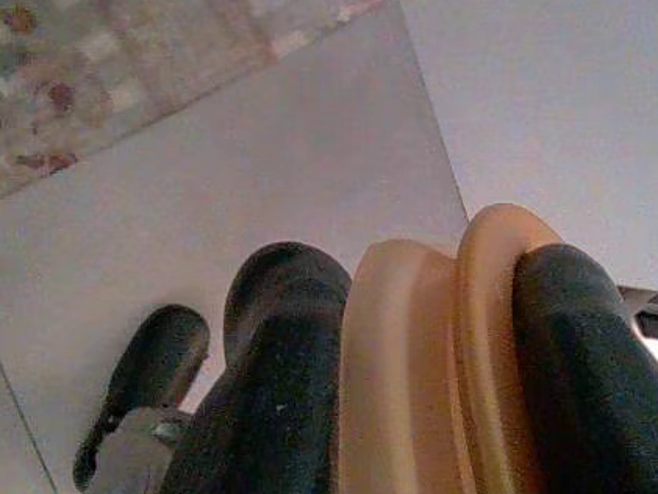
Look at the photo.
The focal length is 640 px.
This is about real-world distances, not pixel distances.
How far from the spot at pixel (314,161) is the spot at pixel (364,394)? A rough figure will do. 59 centimeters
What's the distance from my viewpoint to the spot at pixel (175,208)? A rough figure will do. 63 centimeters
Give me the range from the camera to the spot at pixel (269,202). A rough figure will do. 64 centimeters
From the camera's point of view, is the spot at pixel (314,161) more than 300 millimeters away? yes
